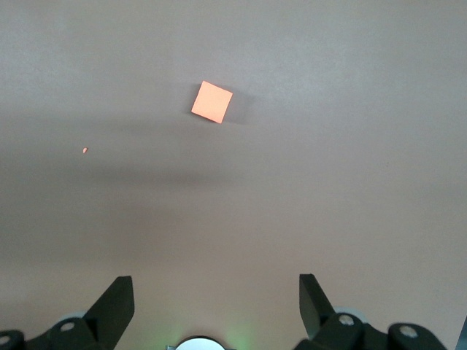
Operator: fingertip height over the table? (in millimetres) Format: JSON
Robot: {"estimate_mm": 457}
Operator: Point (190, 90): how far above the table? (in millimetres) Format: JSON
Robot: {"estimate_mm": 0}
